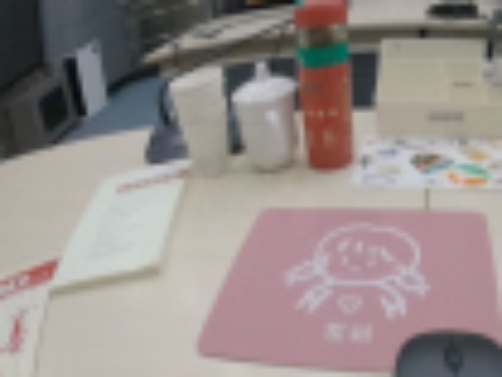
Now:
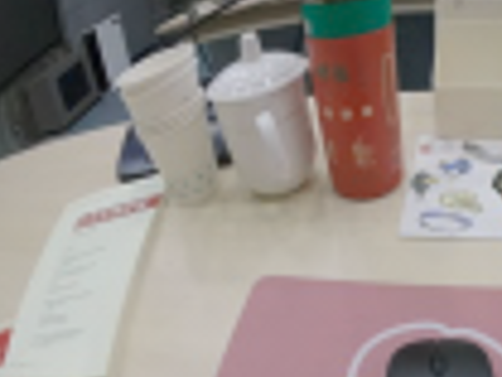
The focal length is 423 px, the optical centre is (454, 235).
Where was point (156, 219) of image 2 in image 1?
[186, 184]
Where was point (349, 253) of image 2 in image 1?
[319, 196]
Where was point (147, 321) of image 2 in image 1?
[184, 237]
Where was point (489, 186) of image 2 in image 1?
[408, 162]
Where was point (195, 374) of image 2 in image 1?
[221, 258]
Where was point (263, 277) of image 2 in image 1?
[265, 208]
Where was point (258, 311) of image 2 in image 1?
[262, 225]
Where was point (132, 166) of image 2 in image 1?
[158, 154]
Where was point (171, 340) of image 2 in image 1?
[203, 244]
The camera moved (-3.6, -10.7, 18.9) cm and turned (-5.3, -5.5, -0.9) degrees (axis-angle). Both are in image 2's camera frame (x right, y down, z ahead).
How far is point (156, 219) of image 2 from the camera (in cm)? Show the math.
Same point in image 1: (186, 184)
Lens distortion: too large to triangulate
Estimated depth ≈ 33.4 cm
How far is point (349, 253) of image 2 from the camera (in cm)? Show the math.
Same point in image 1: (319, 196)
Lens distortion: small
Corrected for the turn = (319, 196) rotated by (5.3, 5.5, 0.9) degrees = (362, 156)
Disparity in y = 156 − 253 = -97 px
Pixels from centre = 156 − 235 = -79 px
Depth = (focal length × move down − pixels from centre × move ahead) / disparity = (423 × (-10.7) − (-79) × 18.9) / (-97) = (-4526.1 − (-1493.1)) / (-97) = -3033 / (-97) = 31.3 cm
